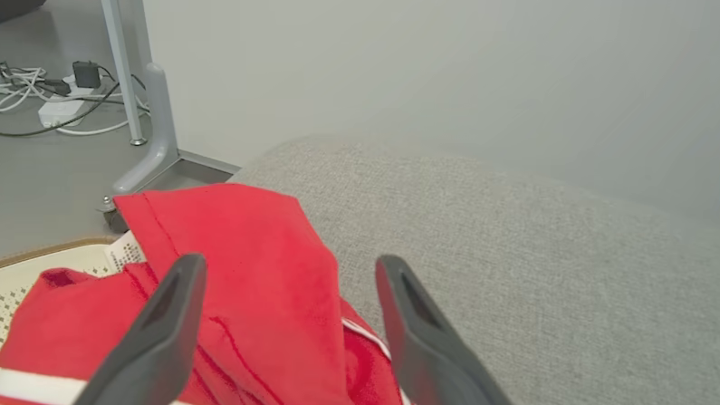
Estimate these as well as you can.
how much deeper in the frame is pixel (644, 28) than pixel (175, 387)
I need it in cm. -> 45.6 cm
how far between pixel (715, 29) and pixel (644, 28)
I need it in cm. -> 6.5 cm
Estimate the real-world distance between pixel (175, 387) and pixel (321, 4). I need it in cm. -> 64.8 cm
Say the depth of pixel (536, 110). I need it in cm. -> 62.2 cm
Measure how far pixel (290, 47) and pixel (536, 110) are from each other. I need it in cm. -> 36.6 cm
From where the camera is, is pixel (715, 29) the more distant one compared to pixel (321, 4)? True or false? -> false
